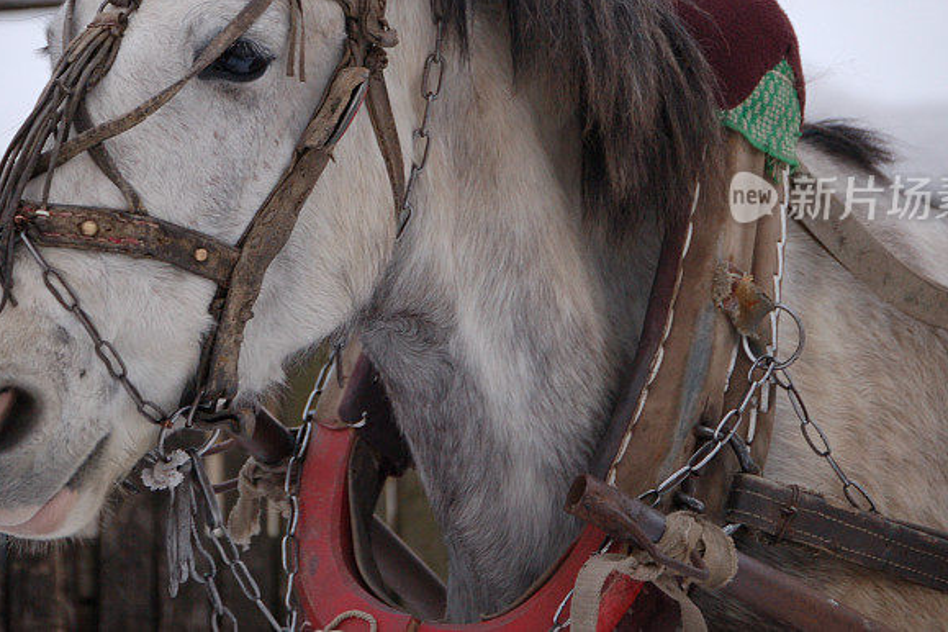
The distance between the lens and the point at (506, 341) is 1.21 m.
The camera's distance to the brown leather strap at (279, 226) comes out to 1.08 m.
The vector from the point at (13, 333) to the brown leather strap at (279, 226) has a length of 0.21 m.
